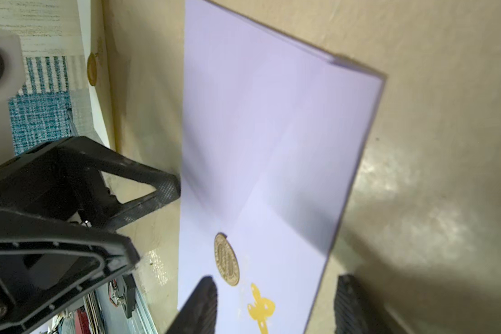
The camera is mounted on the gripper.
Question: Someone ordered these by distance from the lens, farthest first: the gold seal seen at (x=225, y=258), then the purple envelope. Is that wrong or correct?
Answer: Correct.

Question: Under the convention that brightness falls off with distance from the lens in a depth image, which object shows up more brightly, the gold seal or the purple envelope?
Answer: The purple envelope.

